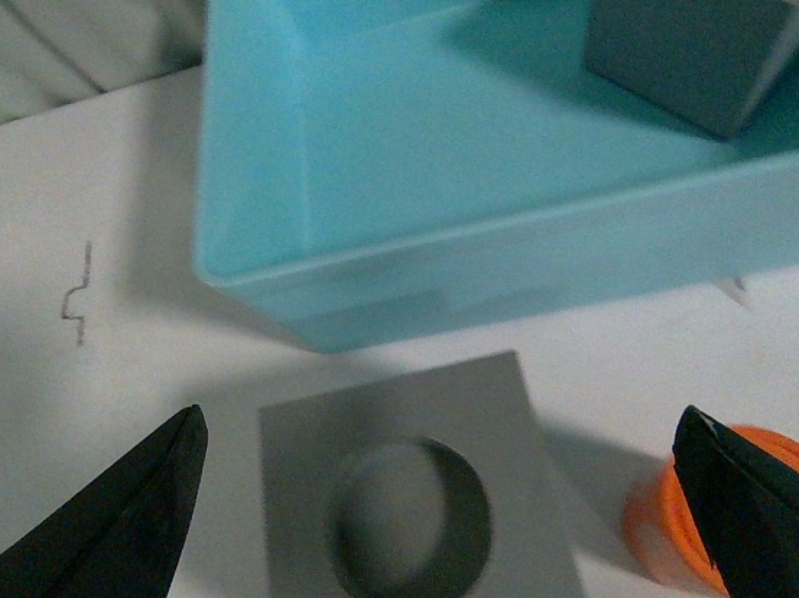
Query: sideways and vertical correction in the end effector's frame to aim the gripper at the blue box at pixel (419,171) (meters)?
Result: The gripper should go 0.02 m to the right and 0.03 m down.
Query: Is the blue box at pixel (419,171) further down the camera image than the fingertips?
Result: No.
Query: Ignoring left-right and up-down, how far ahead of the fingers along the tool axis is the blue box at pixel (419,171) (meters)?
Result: I'd say 0.23 m.
